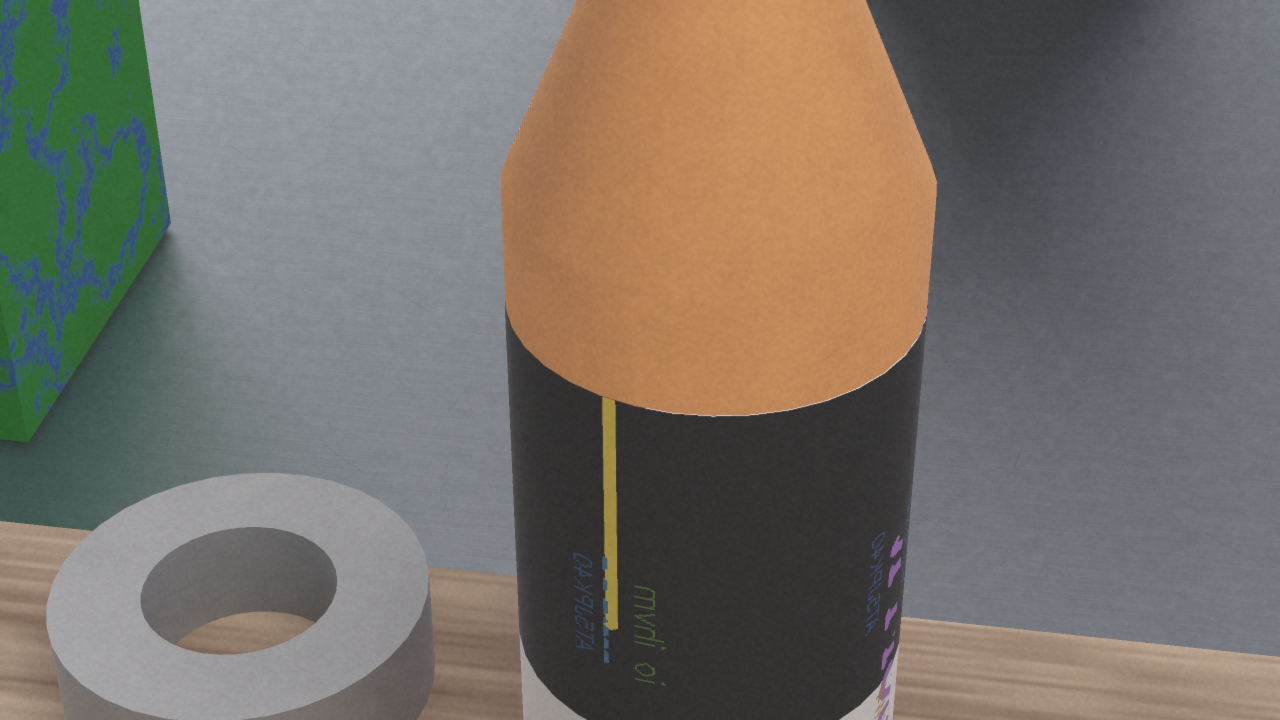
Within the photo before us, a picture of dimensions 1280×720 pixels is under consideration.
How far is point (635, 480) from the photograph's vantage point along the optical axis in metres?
0.271

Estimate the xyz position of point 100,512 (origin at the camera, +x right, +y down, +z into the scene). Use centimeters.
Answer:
(-42.4, 12.0, 173.9)

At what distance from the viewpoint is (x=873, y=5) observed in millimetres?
2480

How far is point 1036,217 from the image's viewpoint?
2.102 metres

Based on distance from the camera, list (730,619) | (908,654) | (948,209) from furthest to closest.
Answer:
(948,209) → (908,654) → (730,619)

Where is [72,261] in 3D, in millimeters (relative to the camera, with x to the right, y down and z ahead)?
(-479, -83, 1865)

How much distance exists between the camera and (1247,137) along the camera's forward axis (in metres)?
2.229

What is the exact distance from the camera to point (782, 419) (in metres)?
0.264

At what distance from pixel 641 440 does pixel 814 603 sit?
0.115 feet

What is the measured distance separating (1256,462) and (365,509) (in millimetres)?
1511

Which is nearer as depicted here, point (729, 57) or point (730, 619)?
point (729, 57)

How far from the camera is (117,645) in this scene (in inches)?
13.84

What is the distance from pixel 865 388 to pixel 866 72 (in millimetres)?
39

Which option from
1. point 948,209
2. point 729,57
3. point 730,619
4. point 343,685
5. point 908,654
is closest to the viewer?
point 729,57

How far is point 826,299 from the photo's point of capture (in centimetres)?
25.7

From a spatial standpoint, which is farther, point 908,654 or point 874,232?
point 908,654

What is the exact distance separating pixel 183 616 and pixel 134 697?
0.038 m

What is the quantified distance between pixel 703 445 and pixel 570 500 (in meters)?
0.023

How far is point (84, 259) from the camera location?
6.201ft

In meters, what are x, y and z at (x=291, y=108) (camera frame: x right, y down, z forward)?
(-0.360, -0.260, 2.285)

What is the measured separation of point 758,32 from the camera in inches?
9.74

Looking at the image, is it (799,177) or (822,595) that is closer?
(799,177)

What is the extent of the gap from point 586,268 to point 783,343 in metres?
0.025
